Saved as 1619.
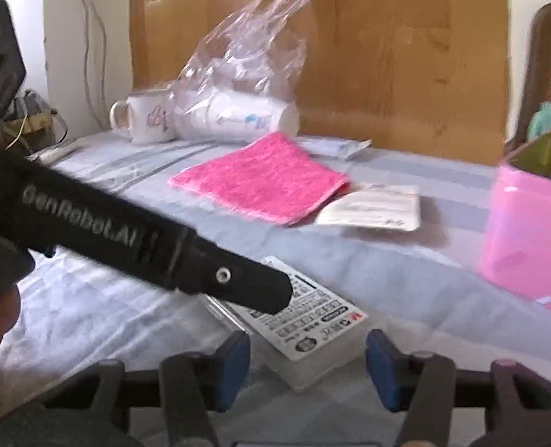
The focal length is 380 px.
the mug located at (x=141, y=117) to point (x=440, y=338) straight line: 59.0 cm.
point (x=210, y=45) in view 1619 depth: 62.0 cm.
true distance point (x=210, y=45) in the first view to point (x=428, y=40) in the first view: 37.2 cm.
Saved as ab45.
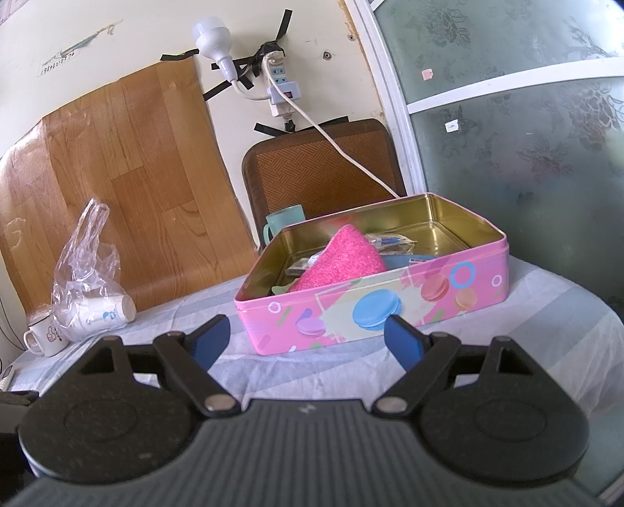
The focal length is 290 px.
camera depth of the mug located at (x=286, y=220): 55.0 cm.
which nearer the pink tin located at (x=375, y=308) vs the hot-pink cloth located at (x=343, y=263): The pink tin.
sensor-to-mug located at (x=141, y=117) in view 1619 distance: 60.8 cm.
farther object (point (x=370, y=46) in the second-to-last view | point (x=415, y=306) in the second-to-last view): Point (x=370, y=46) in the second-to-last view.
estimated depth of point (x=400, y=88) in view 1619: 51.9 cm.
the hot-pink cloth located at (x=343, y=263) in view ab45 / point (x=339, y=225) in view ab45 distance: 17.6 cm.
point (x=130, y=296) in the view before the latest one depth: 24.9 cm.
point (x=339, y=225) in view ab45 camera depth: 51.2 cm.
